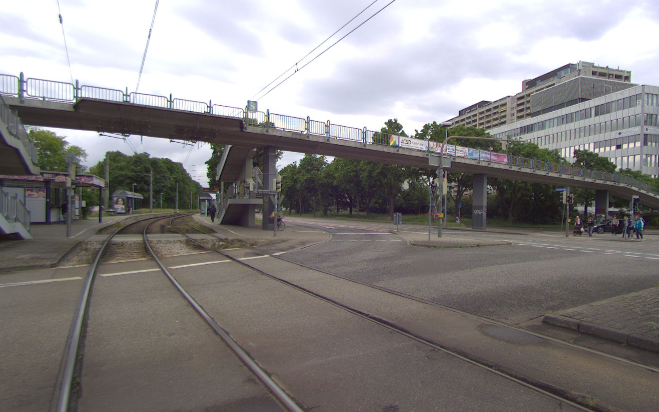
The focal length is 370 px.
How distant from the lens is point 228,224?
26.3 meters

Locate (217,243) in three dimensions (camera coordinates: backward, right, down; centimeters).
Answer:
(-1531, -468, 152)

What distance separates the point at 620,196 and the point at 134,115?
61901mm

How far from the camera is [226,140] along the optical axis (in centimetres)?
2281

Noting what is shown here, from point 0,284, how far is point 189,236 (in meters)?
11.7

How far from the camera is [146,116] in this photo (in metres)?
18.7

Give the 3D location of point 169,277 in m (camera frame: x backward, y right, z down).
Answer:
(-7.86, -3.42, 1.47)

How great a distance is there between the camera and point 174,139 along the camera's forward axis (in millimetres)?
21709

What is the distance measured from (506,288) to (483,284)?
1.60 feet

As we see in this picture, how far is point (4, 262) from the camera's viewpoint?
27.9ft

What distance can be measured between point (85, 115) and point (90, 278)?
46.2ft

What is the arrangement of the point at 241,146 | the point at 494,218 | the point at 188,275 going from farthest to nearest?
1. the point at 494,218
2. the point at 241,146
3. the point at 188,275

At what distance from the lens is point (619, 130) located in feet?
244

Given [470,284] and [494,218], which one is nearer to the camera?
[470,284]

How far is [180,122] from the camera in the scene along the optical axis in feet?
64.6

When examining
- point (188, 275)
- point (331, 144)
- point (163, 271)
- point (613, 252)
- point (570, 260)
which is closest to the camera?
point (188, 275)

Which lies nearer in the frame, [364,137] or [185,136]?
[185,136]

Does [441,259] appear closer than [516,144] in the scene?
Yes

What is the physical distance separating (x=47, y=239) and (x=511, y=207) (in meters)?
58.9

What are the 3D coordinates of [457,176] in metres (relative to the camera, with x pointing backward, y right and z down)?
(-57.27, 20.06, -4.48)

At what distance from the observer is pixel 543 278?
25.4 ft

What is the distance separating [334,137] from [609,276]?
58.8ft

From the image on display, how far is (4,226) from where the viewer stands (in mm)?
12308
